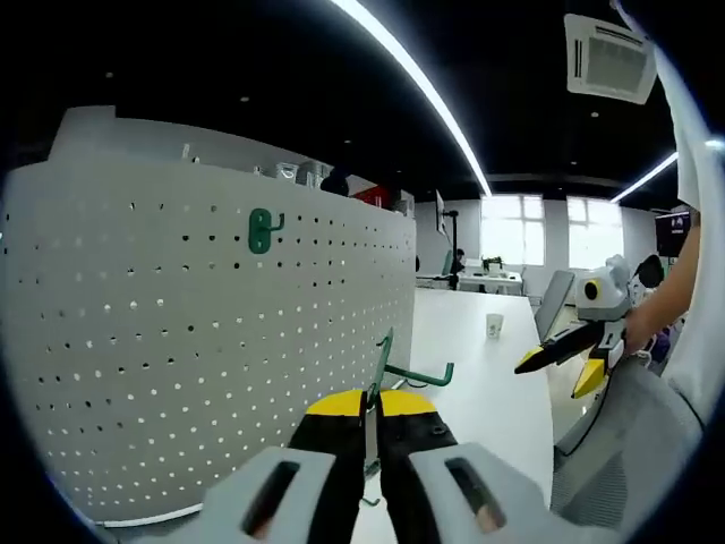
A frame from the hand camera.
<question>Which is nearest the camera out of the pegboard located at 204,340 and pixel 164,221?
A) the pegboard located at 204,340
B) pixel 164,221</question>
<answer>B</answer>
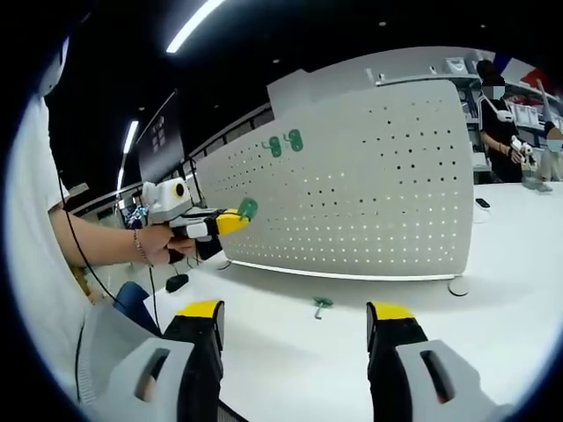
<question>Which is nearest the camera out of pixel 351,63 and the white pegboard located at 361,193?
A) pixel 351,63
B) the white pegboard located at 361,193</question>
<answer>B</answer>
